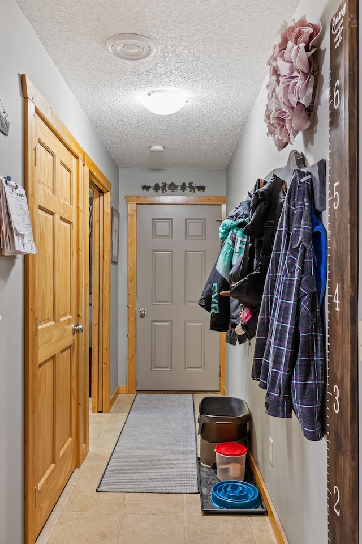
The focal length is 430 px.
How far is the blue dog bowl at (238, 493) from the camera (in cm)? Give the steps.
Opposite edges: (210, 495), (259, 495)
Real size: about 26.7 cm
Size in pixels = 259 - 210 = 49 px
Depth = focal length * real size / size in pixels = 430 * 26.7 / 49 = 234.3 cm
